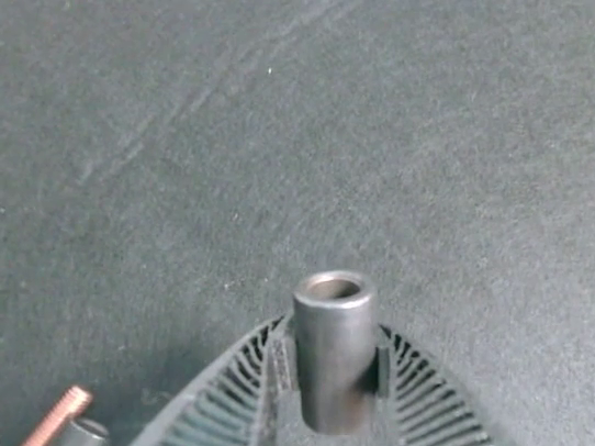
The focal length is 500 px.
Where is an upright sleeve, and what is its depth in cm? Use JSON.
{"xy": [335, 347], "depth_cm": 11.6}
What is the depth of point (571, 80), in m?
0.246
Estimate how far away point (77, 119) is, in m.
0.227
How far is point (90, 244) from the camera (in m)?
0.211
